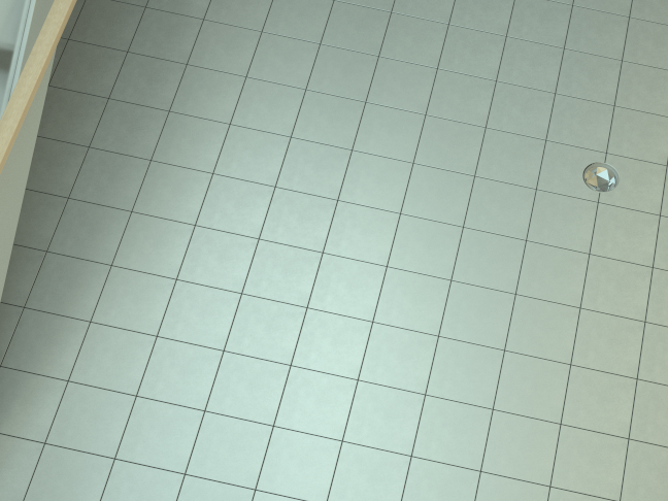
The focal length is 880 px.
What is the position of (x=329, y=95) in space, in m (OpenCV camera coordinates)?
(-0.02, -0.76, 5.16)

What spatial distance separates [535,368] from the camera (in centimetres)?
418

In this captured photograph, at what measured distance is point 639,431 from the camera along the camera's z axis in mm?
3983

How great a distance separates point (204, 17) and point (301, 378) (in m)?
2.26

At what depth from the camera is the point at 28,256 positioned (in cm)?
455

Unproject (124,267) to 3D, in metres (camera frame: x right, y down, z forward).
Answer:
(-1.01, 0.09, 4.51)

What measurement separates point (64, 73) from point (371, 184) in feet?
5.66

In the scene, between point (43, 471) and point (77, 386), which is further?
point (77, 386)

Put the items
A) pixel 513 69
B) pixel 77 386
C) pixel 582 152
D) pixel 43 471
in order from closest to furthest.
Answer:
pixel 43 471 → pixel 77 386 → pixel 582 152 → pixel 513 69

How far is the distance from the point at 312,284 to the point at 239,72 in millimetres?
1357

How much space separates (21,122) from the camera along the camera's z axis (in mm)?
3873

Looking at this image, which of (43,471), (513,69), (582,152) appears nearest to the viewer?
(43,471)

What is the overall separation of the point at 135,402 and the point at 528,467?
1821 mm

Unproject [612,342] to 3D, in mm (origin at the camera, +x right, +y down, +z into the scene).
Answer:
(1341, 414, 4267)

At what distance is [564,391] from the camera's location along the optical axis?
411 centimetres

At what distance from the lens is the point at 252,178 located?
483 cm

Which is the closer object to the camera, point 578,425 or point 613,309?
point 578,425

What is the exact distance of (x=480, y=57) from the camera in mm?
5334

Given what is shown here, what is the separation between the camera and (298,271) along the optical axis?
14.8 feet

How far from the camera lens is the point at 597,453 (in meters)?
3.92

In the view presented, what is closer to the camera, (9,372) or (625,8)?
(9,372)

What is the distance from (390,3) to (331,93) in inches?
28.1

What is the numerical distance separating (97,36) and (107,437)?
2.35 m
